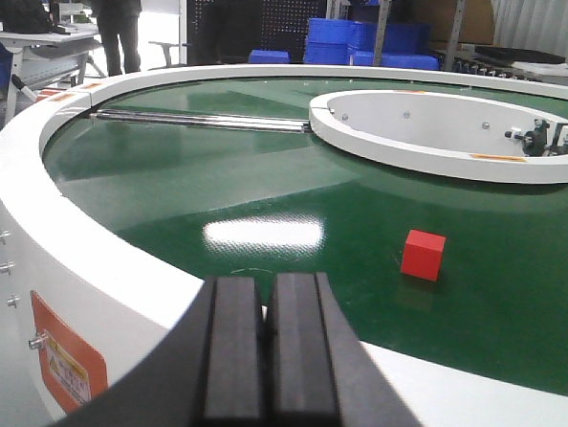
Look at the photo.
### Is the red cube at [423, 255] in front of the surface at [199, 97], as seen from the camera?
yep

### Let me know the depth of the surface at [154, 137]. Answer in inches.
34.7 in

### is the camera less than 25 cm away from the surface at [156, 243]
nope

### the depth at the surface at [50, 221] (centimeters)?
45.2 cm

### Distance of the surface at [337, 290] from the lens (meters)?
0.451 m

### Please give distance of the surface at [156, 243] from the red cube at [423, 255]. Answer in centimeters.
27.6 cm

